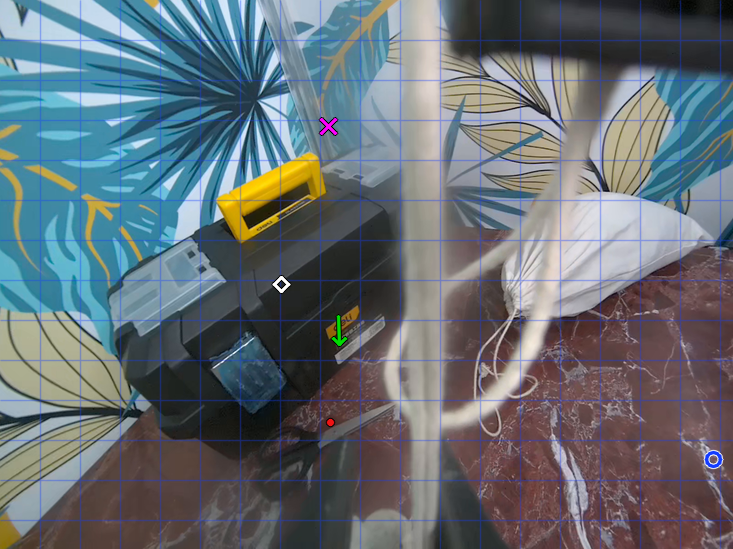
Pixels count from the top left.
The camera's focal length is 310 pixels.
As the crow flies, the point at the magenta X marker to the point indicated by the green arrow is 486 mm.
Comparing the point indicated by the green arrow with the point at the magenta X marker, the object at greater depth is the point at the magenta X marker.
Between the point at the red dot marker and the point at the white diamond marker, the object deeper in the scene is the point at the red dot marker.
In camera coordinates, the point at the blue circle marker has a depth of 251 mm.
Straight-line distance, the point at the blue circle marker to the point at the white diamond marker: 423 mm.
